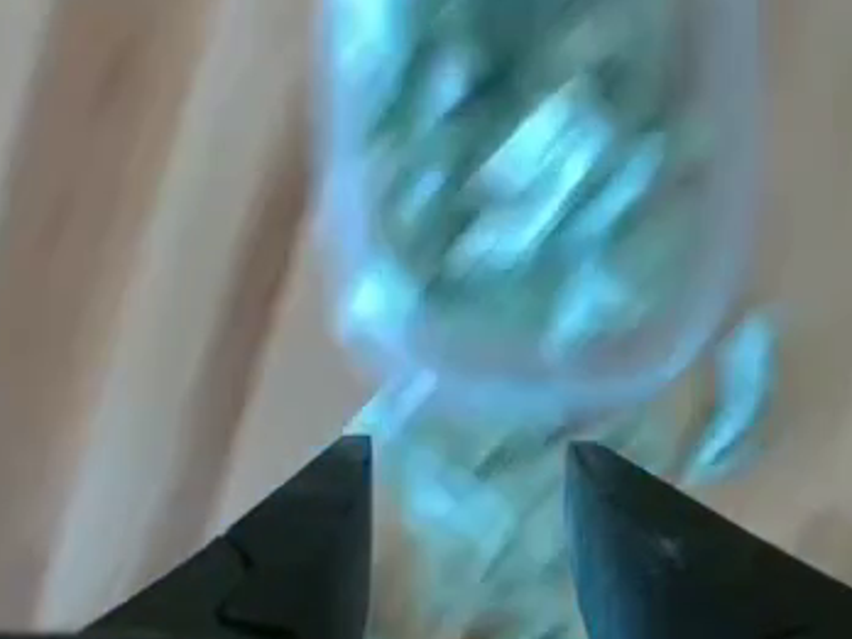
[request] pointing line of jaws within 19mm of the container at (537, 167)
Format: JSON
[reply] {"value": false}
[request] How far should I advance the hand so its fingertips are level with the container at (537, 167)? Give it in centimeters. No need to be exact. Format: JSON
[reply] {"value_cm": 14}
